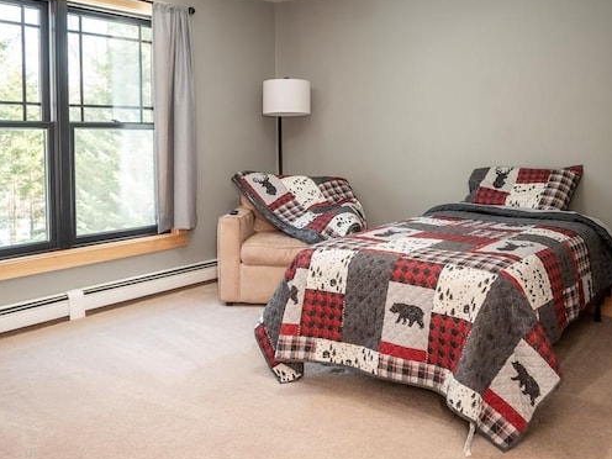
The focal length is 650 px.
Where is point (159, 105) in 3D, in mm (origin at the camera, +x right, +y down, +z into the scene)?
(-997, -846, 4391)

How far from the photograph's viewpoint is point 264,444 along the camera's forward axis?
7.65 feet

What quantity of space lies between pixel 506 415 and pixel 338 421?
626mm

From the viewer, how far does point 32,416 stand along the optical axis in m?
2.57

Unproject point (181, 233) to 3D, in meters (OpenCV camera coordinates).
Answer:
(-0.90, 0.03, 4.71)

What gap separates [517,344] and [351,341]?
27.1 inches

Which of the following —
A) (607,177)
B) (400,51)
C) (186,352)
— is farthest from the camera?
(400,51)

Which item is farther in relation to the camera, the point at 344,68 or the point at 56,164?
the point at 344,68

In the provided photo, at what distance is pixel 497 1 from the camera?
4351 mm

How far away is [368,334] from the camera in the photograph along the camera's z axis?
269cm

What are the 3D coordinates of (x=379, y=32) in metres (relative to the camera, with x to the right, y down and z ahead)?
(0.56, -1.50, 4.91)

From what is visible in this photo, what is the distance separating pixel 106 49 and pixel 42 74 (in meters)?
0.54

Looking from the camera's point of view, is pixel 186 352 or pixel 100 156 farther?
pixel 100 156

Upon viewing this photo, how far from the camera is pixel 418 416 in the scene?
258 centimetres

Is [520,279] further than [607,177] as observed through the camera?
No

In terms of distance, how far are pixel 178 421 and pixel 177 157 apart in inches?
93.7

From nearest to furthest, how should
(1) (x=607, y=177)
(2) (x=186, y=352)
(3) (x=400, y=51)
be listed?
(2) (x=186, y=352), (1) (x=607, y=177), (3) (x=400, y=51)

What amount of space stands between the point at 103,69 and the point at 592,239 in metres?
3.16

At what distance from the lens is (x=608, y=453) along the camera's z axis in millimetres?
2267

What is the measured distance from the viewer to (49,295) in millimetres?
3929

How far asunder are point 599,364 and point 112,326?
8.64 feet

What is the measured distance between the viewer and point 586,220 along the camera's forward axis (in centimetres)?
370

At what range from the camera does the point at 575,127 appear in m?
4.13
